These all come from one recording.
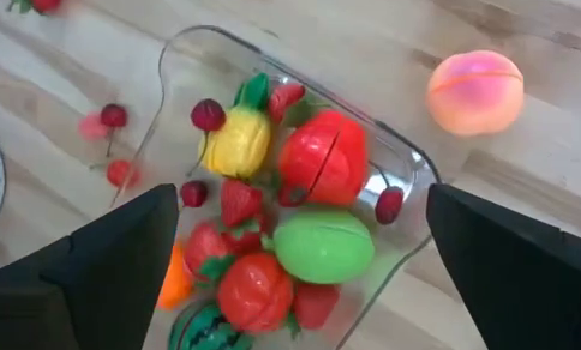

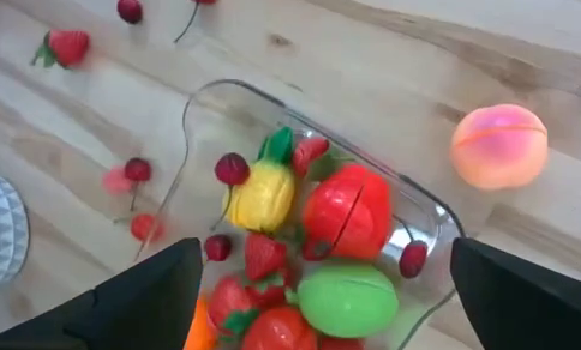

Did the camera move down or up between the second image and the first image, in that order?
down
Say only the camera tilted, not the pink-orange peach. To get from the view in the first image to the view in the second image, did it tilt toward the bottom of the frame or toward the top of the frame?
toward the top of the frame
